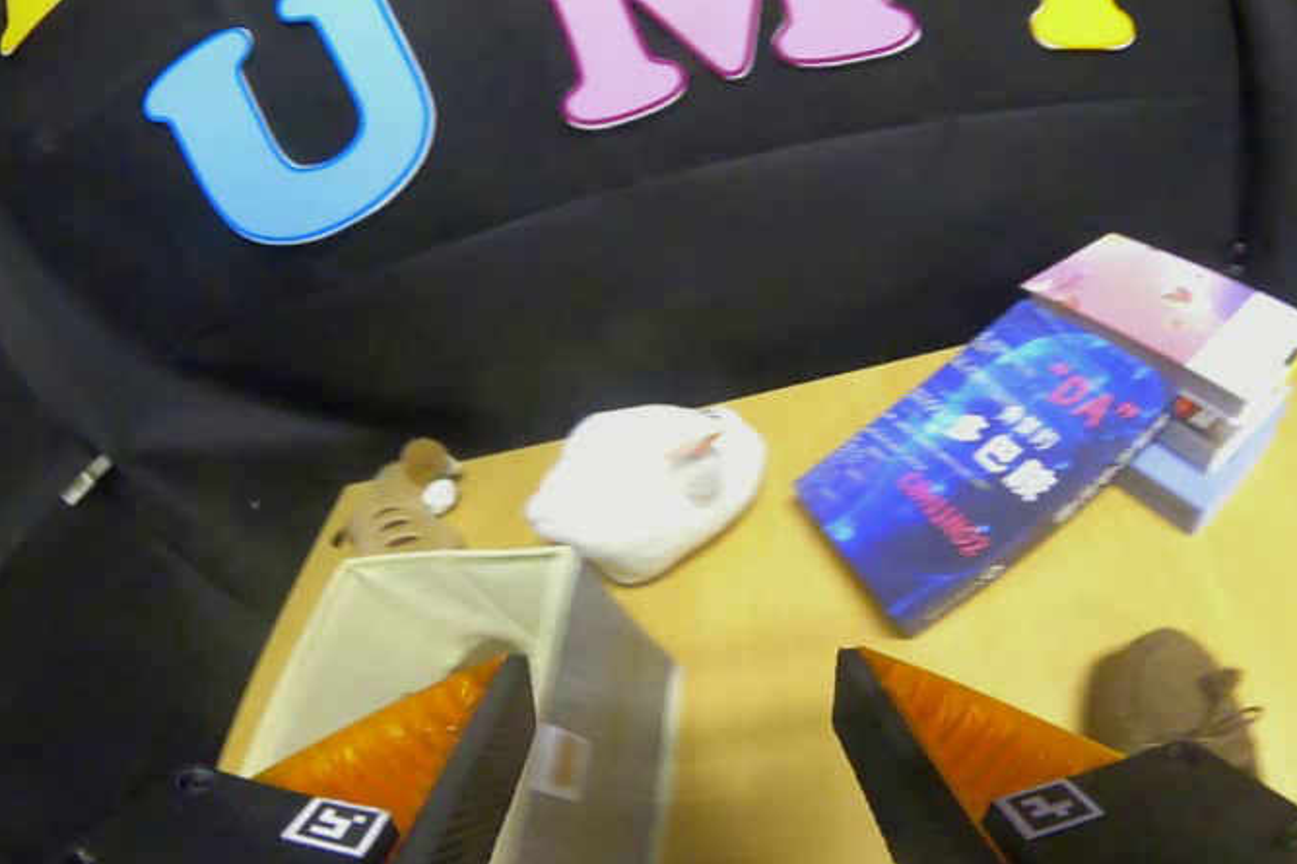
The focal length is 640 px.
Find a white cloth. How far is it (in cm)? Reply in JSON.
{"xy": [641, 496], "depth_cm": 44.3}
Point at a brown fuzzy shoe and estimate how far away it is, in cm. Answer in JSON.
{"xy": [1160, 690], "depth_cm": 24.0}
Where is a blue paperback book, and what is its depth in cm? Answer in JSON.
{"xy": [1004, 441], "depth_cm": 40.5}
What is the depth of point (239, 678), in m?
0.787
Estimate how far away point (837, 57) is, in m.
0.506
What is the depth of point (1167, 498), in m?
0.358
